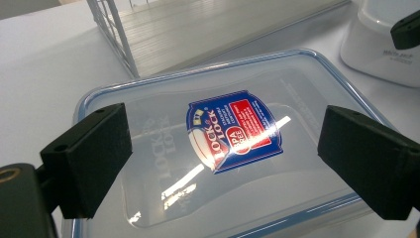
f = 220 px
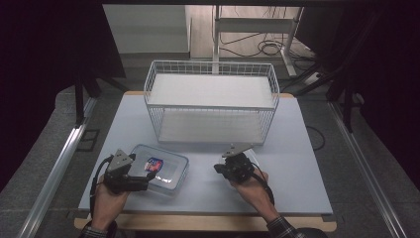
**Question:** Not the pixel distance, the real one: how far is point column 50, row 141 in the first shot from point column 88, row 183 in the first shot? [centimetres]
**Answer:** 17.3

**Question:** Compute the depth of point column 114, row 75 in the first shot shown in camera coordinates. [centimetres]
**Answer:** 25.6

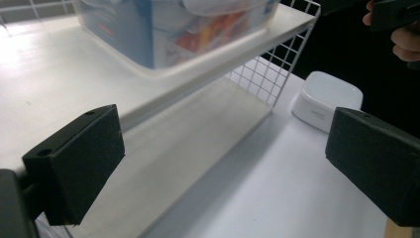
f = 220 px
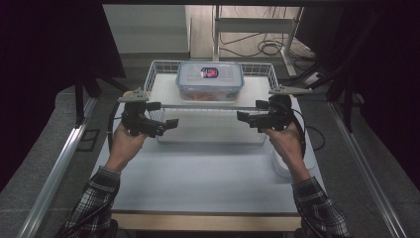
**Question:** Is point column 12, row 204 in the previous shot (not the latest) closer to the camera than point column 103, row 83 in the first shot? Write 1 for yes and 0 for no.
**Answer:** 1

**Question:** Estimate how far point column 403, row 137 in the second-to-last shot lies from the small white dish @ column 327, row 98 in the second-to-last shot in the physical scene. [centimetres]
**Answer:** 40.2

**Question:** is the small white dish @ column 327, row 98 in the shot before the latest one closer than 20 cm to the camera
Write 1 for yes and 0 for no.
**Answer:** 0

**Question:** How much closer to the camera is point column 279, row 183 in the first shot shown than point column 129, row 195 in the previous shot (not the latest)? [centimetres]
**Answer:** 9.7

